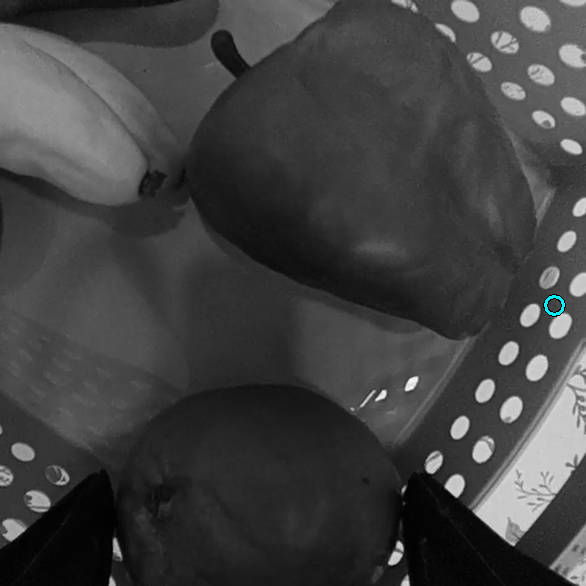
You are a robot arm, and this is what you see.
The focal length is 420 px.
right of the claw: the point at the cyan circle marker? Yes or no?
yes
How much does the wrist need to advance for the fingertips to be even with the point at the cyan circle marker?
The forward offset of the point at the cyan circle marker from the gripper's fingertips along the gripper's axis is 3.0 cm.
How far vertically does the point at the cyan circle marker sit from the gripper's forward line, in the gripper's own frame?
Measured in the wrist cam image, the point at the cyan circle marker's vertical distance from the end effector's aim line is 3.7 cm up.
